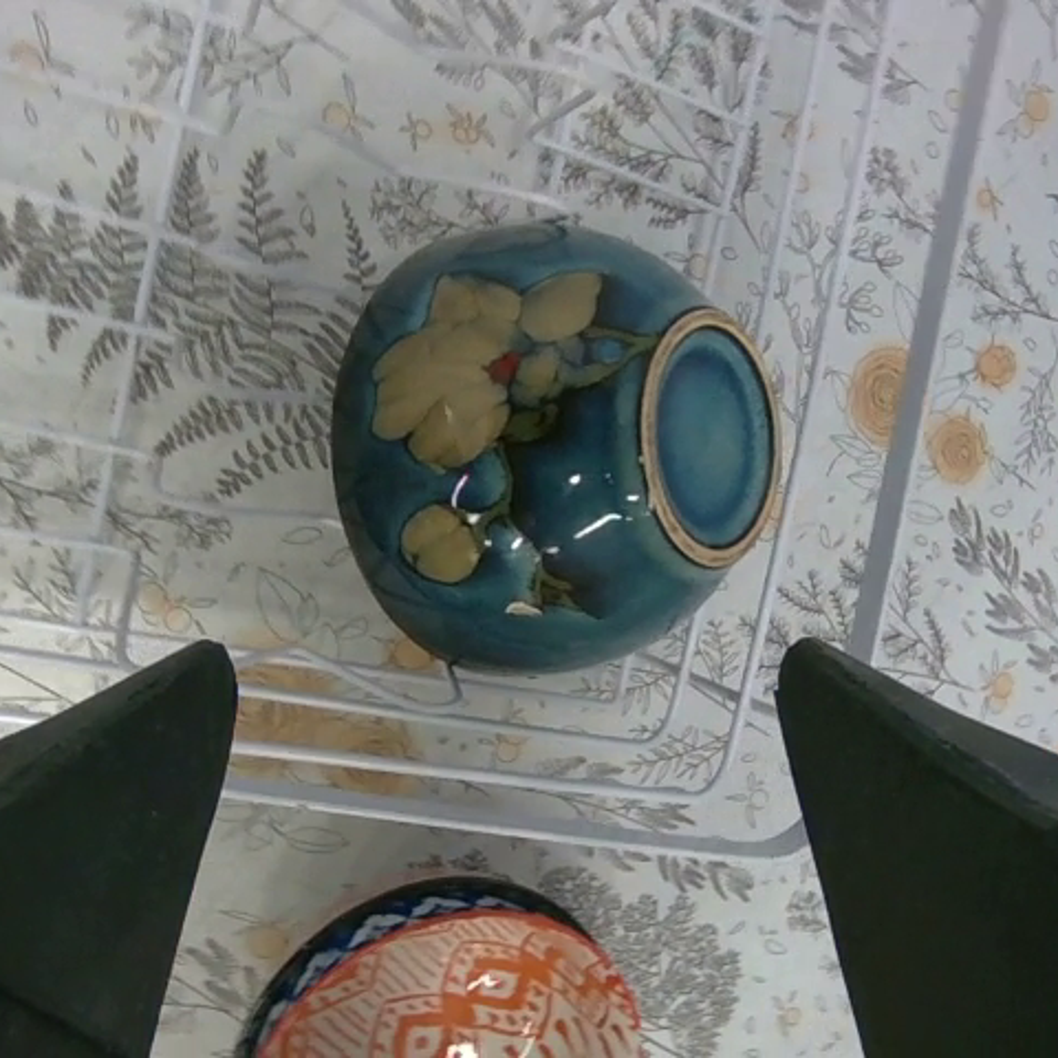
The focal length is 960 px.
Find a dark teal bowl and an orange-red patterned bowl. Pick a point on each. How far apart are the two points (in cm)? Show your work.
Dark teal bowl: pixel (556, 417), depth: about 20.4 cm
Orange-red patterned bowl: pixel (483, 981), depth: about 24.9 cm
Difference in the image plane: about 14.3 cm
Depth difference = 24.9 - 20.4 = 4.5 cm
Distance = sqrt(difference in the image plane^2 + depth difference^2) = sqrt(14.3^2 + 4.5^2) = 15.0 cm
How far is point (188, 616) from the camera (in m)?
0.295
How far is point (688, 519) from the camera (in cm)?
21.7
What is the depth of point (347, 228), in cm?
30.1
